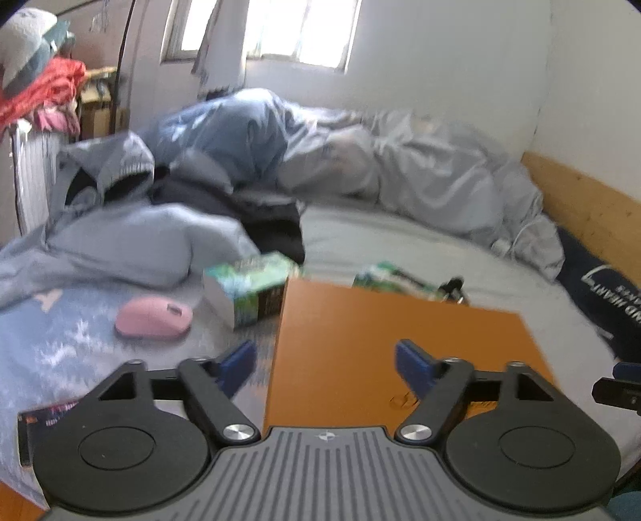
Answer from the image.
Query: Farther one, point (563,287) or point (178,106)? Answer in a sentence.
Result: Point (178,106) is further away.
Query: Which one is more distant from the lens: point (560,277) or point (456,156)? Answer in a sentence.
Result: Point (456,156) is the more distant one.
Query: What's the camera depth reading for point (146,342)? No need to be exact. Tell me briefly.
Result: Approximately 286 mm.
